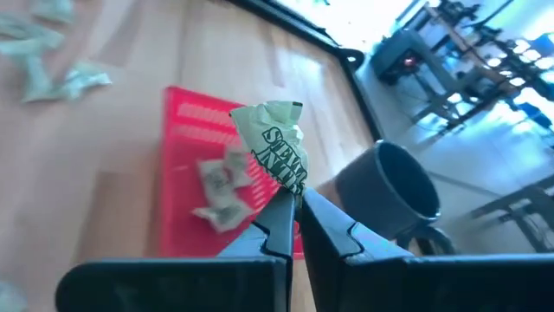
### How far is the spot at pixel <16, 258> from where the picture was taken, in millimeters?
The depth is 170 mm.

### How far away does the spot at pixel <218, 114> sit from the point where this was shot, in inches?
About 10.8 in.

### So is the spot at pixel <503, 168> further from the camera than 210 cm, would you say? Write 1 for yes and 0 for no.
1

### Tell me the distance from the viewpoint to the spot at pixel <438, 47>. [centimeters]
I'd estimate 344.9 cm.

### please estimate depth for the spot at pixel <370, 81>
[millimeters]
Estimated at 3088 mm.

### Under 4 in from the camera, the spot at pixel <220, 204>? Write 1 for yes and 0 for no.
0

